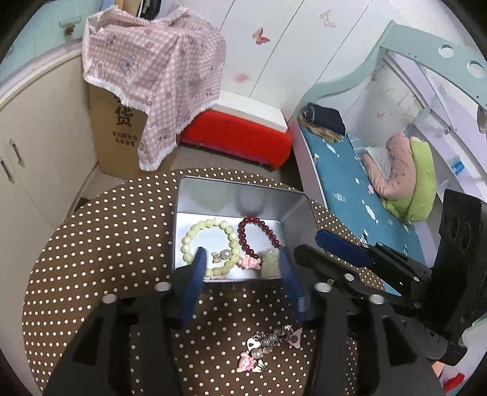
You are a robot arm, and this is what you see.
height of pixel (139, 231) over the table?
About 0.0 inches.
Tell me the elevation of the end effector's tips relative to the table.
About 3.1 inches.
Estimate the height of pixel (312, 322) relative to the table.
About 5.3 inches.
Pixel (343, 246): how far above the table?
About 3.6 inches.
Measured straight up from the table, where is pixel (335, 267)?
About 4.2 inches.
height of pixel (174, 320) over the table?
About 4.5 inches.
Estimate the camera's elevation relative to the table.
About 7.8 inches.
